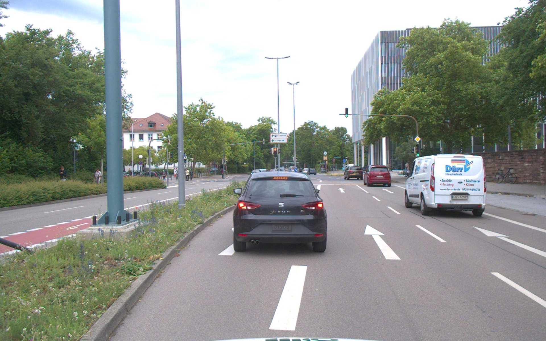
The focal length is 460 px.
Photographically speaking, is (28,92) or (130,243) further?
(28,92)

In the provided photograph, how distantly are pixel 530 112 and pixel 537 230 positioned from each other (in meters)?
19.1

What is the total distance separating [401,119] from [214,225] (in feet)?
114

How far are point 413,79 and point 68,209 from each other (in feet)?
120

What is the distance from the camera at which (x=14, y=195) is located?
69.5 feet

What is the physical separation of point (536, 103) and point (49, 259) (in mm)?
26478

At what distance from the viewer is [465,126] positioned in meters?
49.0

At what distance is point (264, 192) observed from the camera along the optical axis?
7613mm

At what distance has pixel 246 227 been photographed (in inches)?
301

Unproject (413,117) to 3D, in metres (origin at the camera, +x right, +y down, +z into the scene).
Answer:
(12.87, -4.50, 43.38)

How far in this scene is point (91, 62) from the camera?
4890cm

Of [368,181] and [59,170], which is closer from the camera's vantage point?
[368,181]

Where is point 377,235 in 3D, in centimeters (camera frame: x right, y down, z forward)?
(237, 153, 1091)

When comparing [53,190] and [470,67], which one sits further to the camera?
[470,67]

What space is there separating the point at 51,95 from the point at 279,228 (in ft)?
108

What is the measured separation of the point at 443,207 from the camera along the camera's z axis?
1441 cm

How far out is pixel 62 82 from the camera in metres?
36.7

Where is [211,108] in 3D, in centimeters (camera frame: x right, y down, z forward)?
(-1137, -975, 7907)

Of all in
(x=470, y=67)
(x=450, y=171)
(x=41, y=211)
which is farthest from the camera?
(x=470, y=67)

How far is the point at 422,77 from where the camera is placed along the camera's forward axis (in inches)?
1838

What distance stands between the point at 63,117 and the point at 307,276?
114 feet

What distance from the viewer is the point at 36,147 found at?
4026 centimetres

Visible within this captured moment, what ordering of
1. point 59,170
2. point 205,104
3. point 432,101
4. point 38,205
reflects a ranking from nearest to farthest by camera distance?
point 38,205 → point 59,170 → point 432,101 → point 205,104
